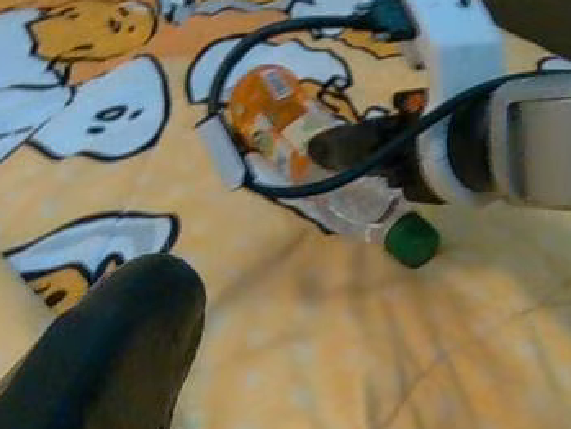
The camera is separated from the surface at (452, 226) by 15.1 in.
Subtracting the depth of the surface at (46, 82) from that of the surface at (72, 10) gives 4.5 in.
The surface at (452, 226) and the surface at (485, 257) sit about 1.1 in from each other.
The distance from the camera to the surface at (483, 401) is 12.0 in.
In camera coordinates, the surface at (15, 274) has a depth of 12.2 in.
The image puts the surface at (432, 23) at a depth of 11.7 in.
Measured point to point, the surface at (46, 82) and the surface at (72, 10) are 5.8 in apart.
Judging by eye, the surface at (485, 257) is 14.4 in from the camera.
